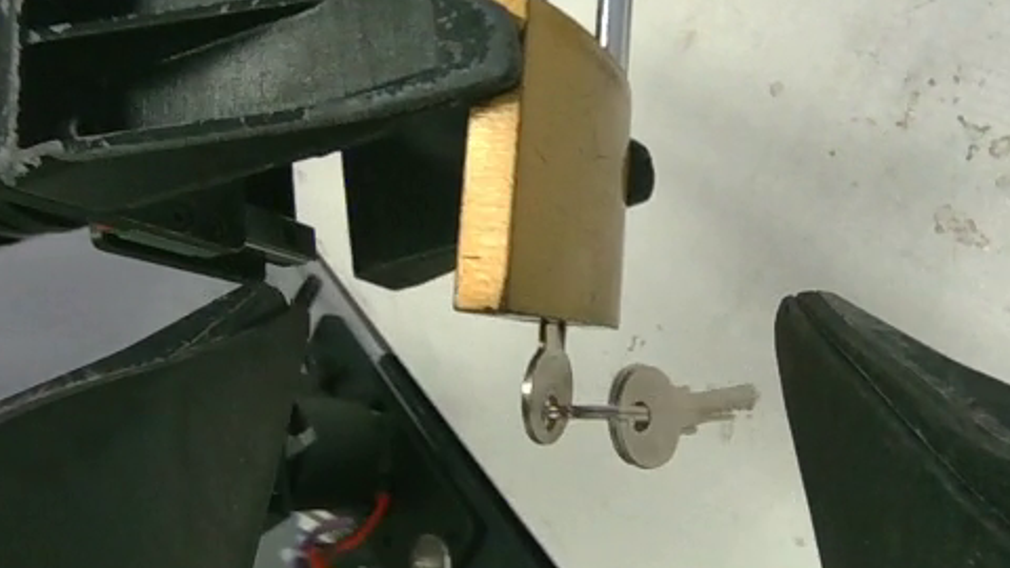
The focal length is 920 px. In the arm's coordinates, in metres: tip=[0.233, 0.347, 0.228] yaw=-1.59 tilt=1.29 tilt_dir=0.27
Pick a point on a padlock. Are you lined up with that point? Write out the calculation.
Padlock: pixel (543, 186)
Where the gripper would land if lowered straight down: (539, 306)
Error right in the image: about 0.009 m
Error up in the image: about 0.018 m
Image right, in the arm's axes = (cos(yaw), sin(yaw)) = (cos(-1.59), sin(-1.59)) = (-0.019, -1.000)
Image up, in the arm's axes = (-sin(yaw), cos(yaw)) = (1.000, -0.019)
Move = error right * image right + error up * image up = 0.009 * (-0.019, -1.000) + 0.018 * (1.000, -0.019) = (0.018, -0.009) m
Goal = tip + move = (0.233, 0.347) + (0.018, -0.009) = (0.251, 0.338) m
Length of the move = sqrt(0.018^2 + (-0.009)^2) = 0.02012 m
Lined up (within 0.02 m)? 0.02012 >= 0.02, so no
